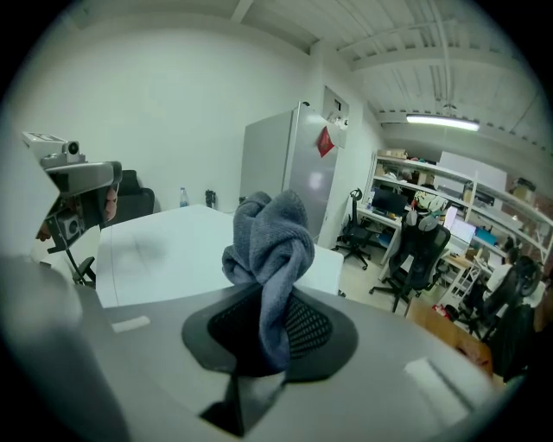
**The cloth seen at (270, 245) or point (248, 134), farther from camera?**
point (248, 134)

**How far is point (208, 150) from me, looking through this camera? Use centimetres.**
roughly 90.2 cm

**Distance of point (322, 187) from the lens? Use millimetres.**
roughly 885 mm

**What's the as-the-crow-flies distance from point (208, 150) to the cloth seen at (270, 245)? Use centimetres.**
roughly 112.4 cm

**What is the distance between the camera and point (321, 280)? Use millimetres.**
roughly 160 mm

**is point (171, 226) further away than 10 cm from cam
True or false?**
true

